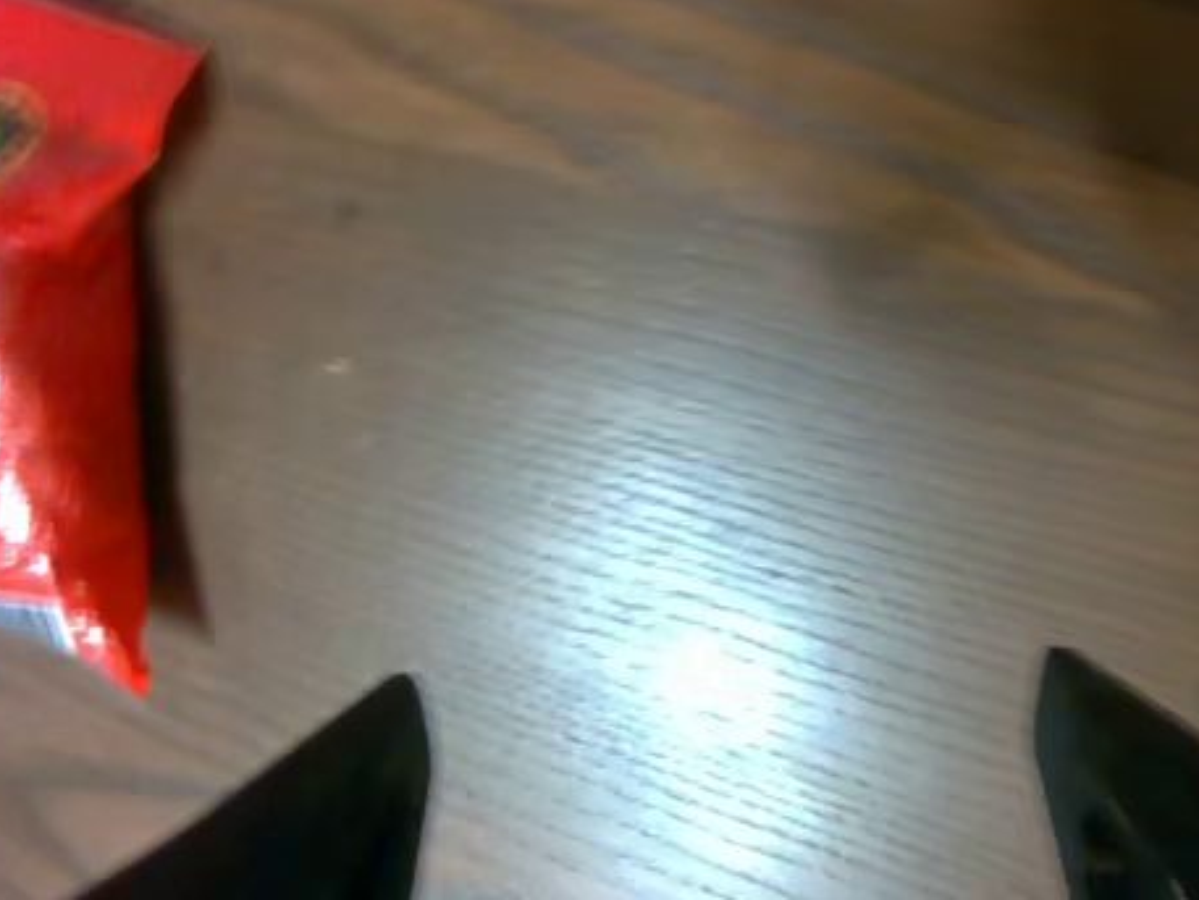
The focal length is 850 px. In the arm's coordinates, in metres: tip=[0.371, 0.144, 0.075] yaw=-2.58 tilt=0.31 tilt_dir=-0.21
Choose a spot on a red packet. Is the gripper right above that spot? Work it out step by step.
Red packet: pixel (27, 87)
Spot straight below the gripper: (807, 507)
Gap right in the image ≈ -0.164 m
Gap up in the image ≈ 0.085 m
Image right, in the arm's axes = (cos(yaw), sin(yaw)) = (cos(-2.58), sin(-2.58)) = (-0.846, -0.533)
Image up, in the arm's axes = (-sin(yaw), cos(yaw)) = (0.533, -0.846)
Move = gap right * image right + gap up * image up = -0.164 * (-0.846, -0.533) + 0.085 * (0.533, -0.846) = (0.184, 0.016) m
Goal = tip + move = (0.371, 0.144) + (0.184, 0.016) = (0.555, 0.160) m
Length of the move = sqrt(0.184^2 + 0.016^2) = 0.185 m
Lined up (within 0.02 m)? 0.185 >= 0.02, so no
